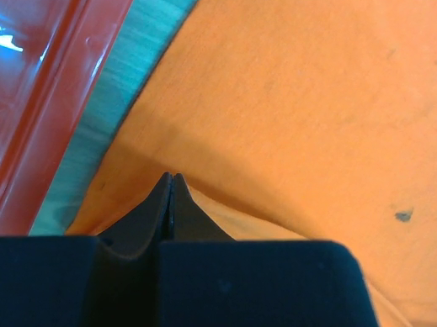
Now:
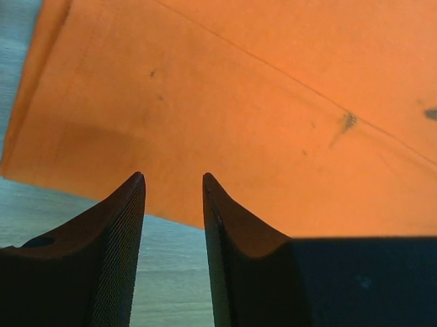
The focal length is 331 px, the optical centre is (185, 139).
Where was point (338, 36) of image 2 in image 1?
[337, 152]
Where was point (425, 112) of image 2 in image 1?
[396, 214]
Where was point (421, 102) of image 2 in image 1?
[393, 207]
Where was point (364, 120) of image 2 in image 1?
[348, 216]
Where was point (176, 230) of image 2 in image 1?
hidden
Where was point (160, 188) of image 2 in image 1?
hidden
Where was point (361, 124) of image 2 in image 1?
[347, 219]
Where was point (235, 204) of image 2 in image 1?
on the gripper
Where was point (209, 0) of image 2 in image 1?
[247, 119]
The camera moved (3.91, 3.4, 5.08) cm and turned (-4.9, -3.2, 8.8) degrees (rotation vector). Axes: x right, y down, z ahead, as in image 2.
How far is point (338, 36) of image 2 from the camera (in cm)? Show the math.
In image 1: (337, 152)
Lens distortion: small
With the camera's turn undone = (337, 152) rotated by (4.9, 3.2, -8.8) degrees = (359, 98)
Disparity in y = 98 - 36 = 62 px
Pixels from centre = 98 - 139 = -41 px
Depth = (focal length * move down - pixels from centre * move ahead) / disparity = (331 * 3.4 - (-41) * 5.08) / 62 = (1125.4 - (-208.28)) / 62 = 1333.68 / 62 = 21.5 cm
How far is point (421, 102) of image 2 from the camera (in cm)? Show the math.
In image 1: (393, 207)
Lens distortion: small
With the camera's turn undone = (393, 207) rotated by (4.9, 3.2, -8.8) degrees = (424, 145)
Disparity in y = 145 - 102 = 43 px
Pixels from centre = 145 - 139 = 6 px
Depth = (focal length * move down - pixels from centre * move ahead) / disparity = (331 * 3.4 - 6 * 5.08) / 43 = (1125.4 - 30.48) / 43 = 1094.92 / 43 = 25.5 cm
